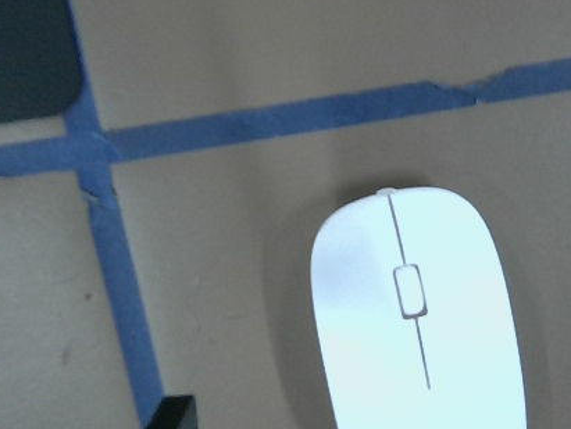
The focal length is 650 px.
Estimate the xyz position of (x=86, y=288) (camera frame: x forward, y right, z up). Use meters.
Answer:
(0.208, -0.061, -0.023)

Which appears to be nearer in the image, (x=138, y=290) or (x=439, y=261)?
(x=439, y=261)

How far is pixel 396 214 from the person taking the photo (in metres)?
0.185

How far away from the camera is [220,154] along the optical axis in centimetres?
19.4

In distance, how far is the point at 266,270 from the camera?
20.6 centimetres

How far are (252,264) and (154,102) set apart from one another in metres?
0.058

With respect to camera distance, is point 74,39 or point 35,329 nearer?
point 74,39

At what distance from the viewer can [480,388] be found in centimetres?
19.1

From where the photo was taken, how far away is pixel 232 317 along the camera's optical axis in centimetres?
21.1

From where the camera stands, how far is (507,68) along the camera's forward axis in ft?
0.610

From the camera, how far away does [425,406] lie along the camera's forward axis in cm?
19.2

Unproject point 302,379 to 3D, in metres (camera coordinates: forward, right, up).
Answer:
(0.219, 0.006, -0.055)

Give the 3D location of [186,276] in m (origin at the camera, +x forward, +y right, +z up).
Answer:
(0.207, -0.031, -0.019)

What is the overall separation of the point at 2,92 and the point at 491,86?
0.141 m

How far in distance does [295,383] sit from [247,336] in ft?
0.077

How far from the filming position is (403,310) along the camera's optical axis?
185mm

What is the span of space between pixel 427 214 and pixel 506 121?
3.9 centimetres

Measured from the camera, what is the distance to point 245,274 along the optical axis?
0.678ft

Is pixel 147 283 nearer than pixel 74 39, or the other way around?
pixel 74 39

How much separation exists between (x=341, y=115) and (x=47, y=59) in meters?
0.084

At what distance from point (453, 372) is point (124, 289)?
10.3 cm
